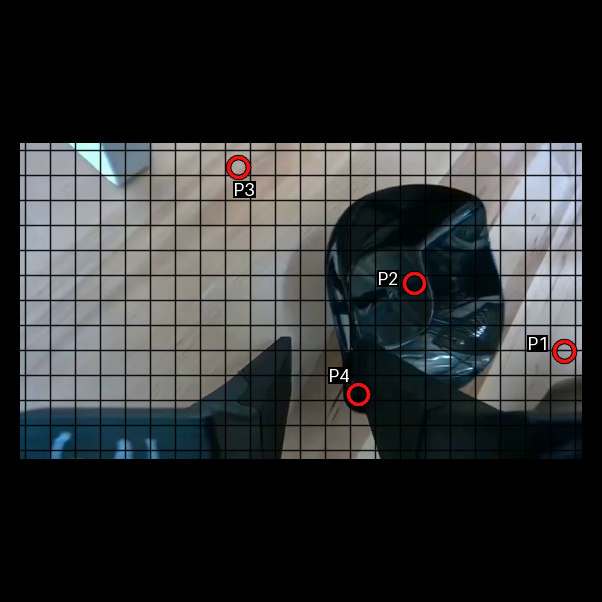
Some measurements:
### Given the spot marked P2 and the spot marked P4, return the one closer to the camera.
The spot marked P4

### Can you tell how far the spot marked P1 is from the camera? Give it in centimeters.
17.9 cm

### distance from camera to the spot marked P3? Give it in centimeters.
11.4 cm

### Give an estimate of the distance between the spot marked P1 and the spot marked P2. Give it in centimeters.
13.5 cm

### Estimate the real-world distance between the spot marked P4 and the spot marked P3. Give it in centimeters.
9.9 cm

